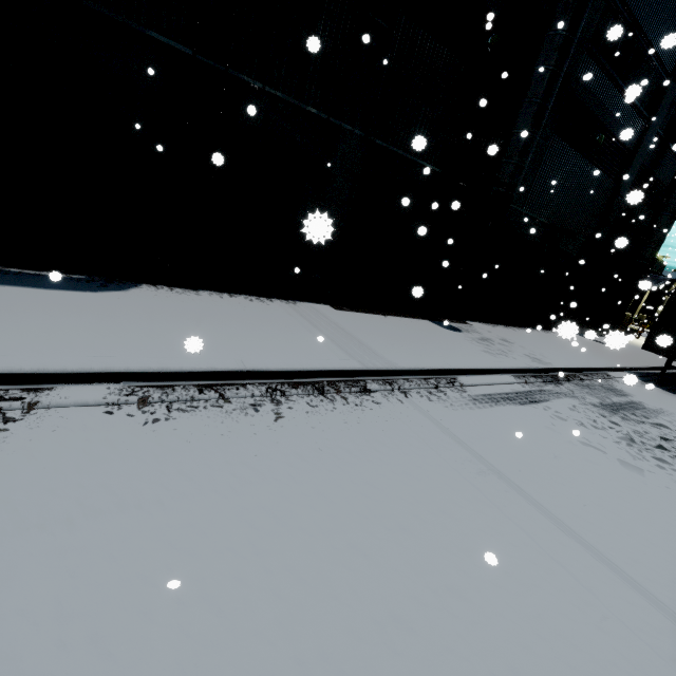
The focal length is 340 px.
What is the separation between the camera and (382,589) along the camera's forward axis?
280 centimetres

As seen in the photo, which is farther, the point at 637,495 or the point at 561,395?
the point at 561,395

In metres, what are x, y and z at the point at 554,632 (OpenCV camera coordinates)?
(1.81, 2.46, 2.83)

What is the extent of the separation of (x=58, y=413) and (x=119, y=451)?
94 centimetres

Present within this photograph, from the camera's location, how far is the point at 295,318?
851 cm

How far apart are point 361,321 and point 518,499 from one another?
635 centimetres

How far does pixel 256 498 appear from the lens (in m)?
3.33

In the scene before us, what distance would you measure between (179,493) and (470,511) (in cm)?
318

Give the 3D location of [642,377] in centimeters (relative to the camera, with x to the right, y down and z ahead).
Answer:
(1311, 170, 1454)

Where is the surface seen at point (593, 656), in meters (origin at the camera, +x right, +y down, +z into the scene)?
(2.06, 2.57, 2.72)

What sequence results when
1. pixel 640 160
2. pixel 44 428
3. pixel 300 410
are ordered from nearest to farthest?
pixel 44 428 < pixel 300 410 < pixel 640 160

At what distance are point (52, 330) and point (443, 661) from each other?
5948mm

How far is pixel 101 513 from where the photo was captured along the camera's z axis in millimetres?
2791

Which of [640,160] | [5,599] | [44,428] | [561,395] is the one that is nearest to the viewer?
[5,599]

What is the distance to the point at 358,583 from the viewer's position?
2797 millimetres

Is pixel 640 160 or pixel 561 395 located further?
pixel 640 160

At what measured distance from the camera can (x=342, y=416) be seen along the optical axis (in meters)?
5.19

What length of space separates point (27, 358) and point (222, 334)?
278 cm

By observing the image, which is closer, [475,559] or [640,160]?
[475,559]

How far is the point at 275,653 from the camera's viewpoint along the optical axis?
221 cm

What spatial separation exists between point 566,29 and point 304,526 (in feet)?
45.1

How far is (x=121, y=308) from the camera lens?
6.25 metres

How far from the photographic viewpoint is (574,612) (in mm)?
3061
